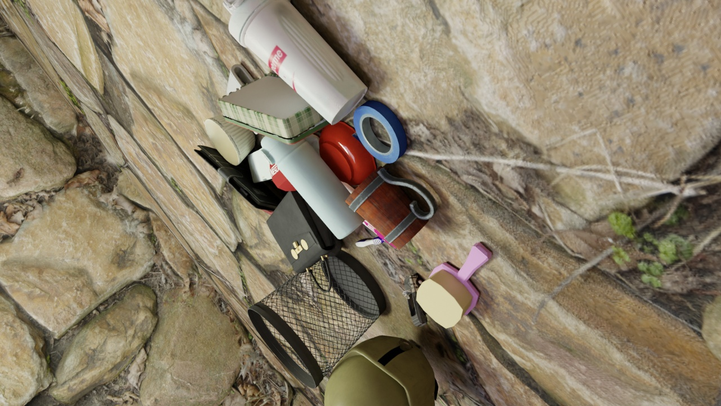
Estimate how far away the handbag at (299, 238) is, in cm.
103.8
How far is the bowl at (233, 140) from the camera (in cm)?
112.1
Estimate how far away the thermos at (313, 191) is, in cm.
84.7
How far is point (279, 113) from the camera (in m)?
0.797
